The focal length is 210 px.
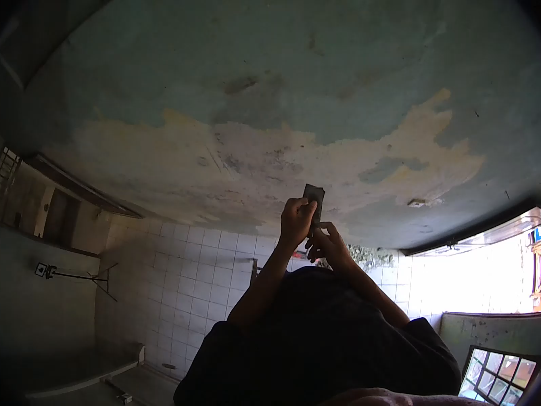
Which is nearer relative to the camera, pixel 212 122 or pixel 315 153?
pixel 212 122

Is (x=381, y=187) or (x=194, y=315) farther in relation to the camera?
(x=194, y=315)

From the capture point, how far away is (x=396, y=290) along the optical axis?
190.8cm

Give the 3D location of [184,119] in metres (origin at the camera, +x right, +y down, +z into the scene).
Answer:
(-0.279, -0.272, 0.601)

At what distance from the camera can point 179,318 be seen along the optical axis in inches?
79.59

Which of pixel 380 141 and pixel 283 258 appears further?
pixel 380 141

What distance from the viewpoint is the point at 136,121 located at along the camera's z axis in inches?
23.92

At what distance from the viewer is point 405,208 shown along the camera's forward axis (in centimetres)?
99.6

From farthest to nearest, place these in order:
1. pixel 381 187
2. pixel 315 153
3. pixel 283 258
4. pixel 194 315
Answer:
pixel 194 315, pixel 381 187, pixel 315 153, pixel 283 258

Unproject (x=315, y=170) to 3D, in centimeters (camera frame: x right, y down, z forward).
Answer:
(17.8, -13.0, 81.0)

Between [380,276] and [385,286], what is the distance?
14.5 centimetres

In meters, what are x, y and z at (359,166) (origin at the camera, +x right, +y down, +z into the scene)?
(0.327, -0.134, 0.708)

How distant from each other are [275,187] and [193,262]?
5.803 ft

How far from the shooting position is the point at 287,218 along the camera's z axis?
1.656ft

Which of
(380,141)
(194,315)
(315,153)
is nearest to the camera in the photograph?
(380,141)

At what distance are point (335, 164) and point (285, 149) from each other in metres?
0.195

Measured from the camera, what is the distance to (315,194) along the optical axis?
52.9 cm

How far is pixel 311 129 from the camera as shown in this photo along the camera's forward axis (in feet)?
1.903

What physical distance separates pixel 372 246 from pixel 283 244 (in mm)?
1994

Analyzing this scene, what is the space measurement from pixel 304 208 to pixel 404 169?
457 mm

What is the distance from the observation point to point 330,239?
475mm

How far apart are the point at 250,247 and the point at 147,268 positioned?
4.716ft

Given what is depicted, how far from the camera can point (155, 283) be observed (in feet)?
7.333
